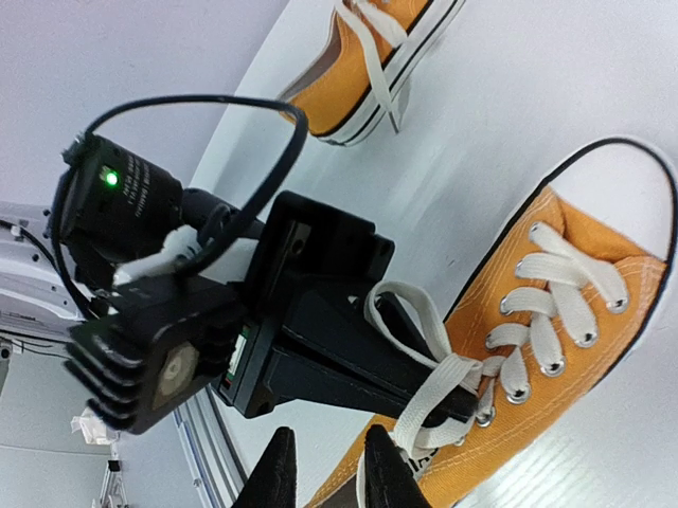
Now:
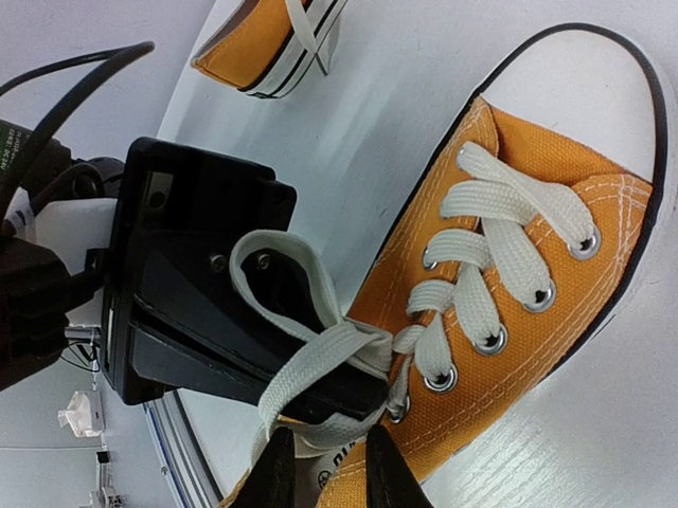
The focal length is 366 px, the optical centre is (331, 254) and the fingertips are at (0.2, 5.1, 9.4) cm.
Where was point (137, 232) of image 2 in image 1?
[285, 273]
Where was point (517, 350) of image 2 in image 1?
[571, 373]
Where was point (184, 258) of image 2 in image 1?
[337, 300]
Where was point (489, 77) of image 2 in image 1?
[556, 170]
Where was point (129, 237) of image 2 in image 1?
[270, 275]
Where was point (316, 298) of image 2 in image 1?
[426, 333]
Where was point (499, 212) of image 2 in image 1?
[563, 278]
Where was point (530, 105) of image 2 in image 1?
[588, 200]
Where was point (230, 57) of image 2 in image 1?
[311, 105]
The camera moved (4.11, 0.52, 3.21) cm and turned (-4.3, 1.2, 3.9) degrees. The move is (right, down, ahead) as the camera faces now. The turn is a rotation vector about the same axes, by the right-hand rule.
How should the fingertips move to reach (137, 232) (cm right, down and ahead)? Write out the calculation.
Same point in image 1: (285, 273)
Lens distortion: too large to triangulate
Depth by eye ≈ 10.6 cm
Right of the camera ≈ -6.2 cm
Down from the camera ≈ -0.7 cm
Offset = (right, down, depth) - fingertips = (-6.2, -0.7, 10.6) - (0.2, 5.1, 9.4) = (-6.4, -5.8, 1.2) cm
Between the fingers? no
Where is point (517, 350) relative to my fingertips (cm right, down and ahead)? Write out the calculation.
Same point in image 1: (571, 373)
Lens distortion: too large to triangulate
Depth by eye ≈ 8.2 cm
Right of the camera ≈ 4.7 cm
Down from the camera ≈ 2.4 cm
Offset = (right, down, depth) - fingertips = (4.7, 2.4, 8.2) - (0.2, 5.1, 9.4) = (4.5, -2.7, -1.2) cm
Between the fingers? no
